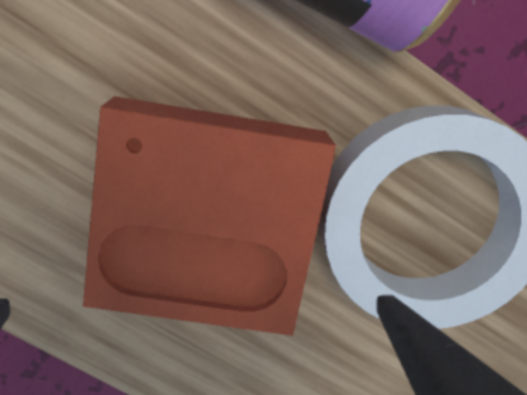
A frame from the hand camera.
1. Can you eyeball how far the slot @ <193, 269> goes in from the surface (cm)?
0.5
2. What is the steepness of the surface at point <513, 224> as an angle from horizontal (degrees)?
89
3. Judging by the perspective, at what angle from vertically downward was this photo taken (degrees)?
19
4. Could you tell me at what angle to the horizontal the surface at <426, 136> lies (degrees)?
0
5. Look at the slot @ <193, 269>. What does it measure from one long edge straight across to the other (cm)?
3.7
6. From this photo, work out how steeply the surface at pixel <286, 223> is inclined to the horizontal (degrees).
0
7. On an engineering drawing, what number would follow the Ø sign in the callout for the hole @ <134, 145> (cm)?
0.7
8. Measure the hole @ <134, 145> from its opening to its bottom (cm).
0.3
